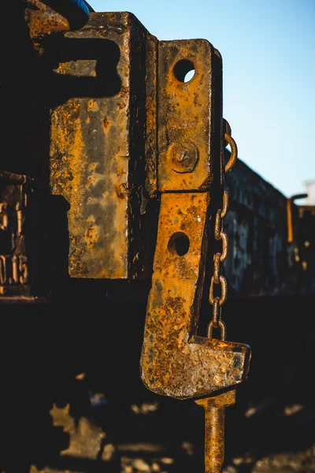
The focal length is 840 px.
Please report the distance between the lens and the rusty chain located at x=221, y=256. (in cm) Roughly 110.9 cm from the viewpoint.
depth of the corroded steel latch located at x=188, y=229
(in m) I'd say 1.093 m.
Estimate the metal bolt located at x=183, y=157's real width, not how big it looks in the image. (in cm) I'd say 3.9 cm.
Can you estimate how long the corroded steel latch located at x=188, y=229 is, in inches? around 17.8 in
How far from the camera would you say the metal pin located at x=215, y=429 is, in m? It's about 1.066 m away.
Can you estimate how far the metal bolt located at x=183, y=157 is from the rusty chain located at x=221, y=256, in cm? Estimated: 14.2 cm.
